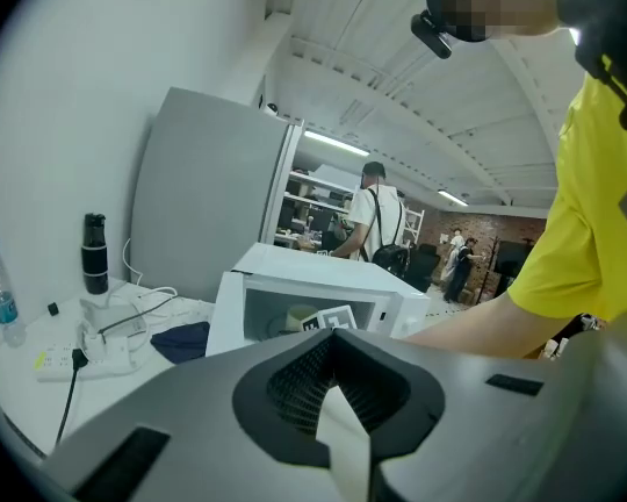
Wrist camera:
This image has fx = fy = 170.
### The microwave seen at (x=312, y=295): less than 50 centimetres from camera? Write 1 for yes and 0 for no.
1

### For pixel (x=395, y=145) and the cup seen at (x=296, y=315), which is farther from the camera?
Pixel (x=395, y=145).

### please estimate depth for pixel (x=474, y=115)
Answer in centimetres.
I'd estimate 124.5 centimetres.

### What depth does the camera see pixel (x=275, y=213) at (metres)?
About 0.664 metres from the camera.

